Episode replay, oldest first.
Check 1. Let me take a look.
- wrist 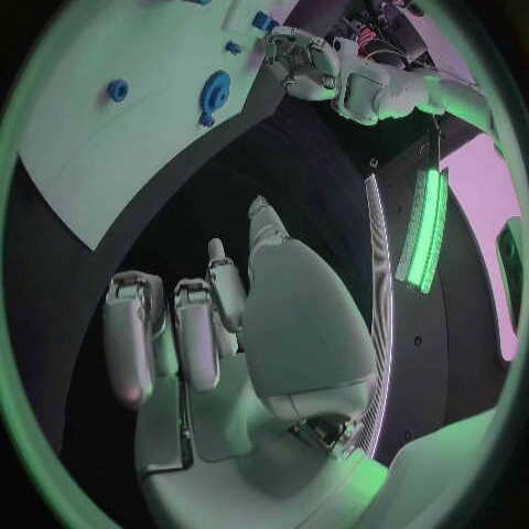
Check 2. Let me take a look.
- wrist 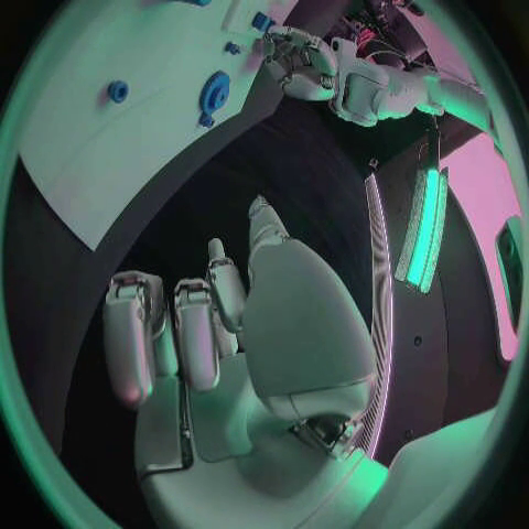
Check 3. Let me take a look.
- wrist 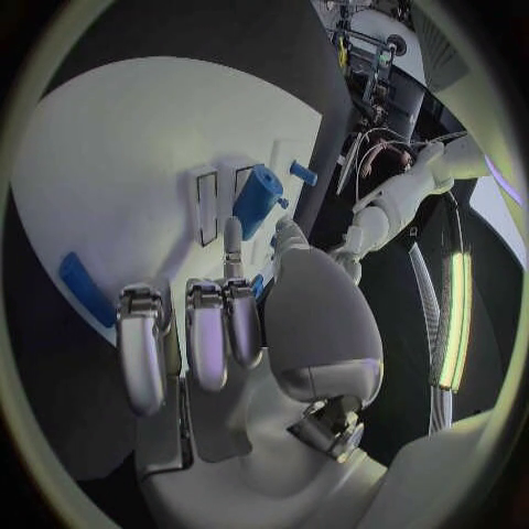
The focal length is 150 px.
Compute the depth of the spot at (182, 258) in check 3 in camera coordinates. About 13.2 cm.
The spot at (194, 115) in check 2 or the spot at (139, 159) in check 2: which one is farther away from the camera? The spot at (194, 115) in check 2.
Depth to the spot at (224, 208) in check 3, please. About 13.1 cm.
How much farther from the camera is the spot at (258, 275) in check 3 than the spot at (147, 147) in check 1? 21.1 cm.
